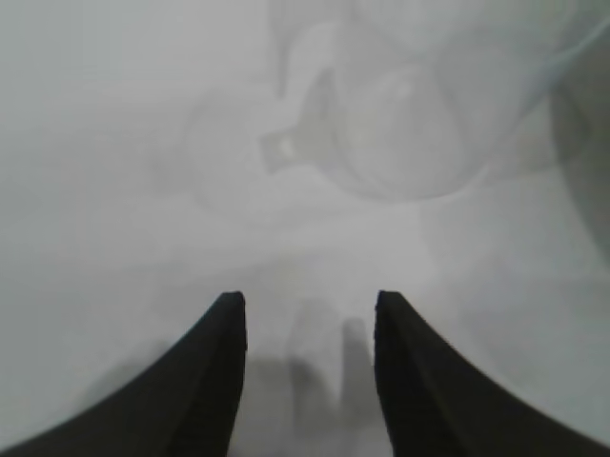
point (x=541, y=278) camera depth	18cm.
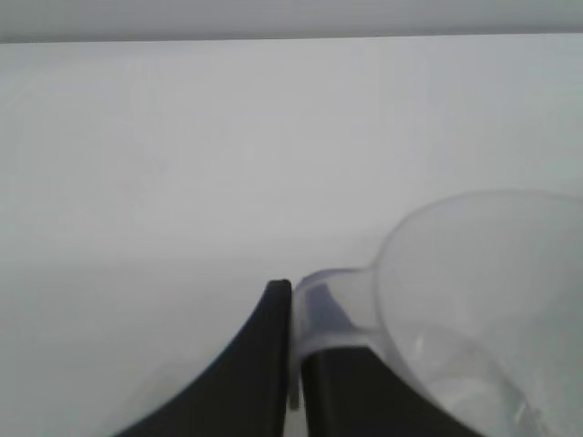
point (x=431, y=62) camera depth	32cm.
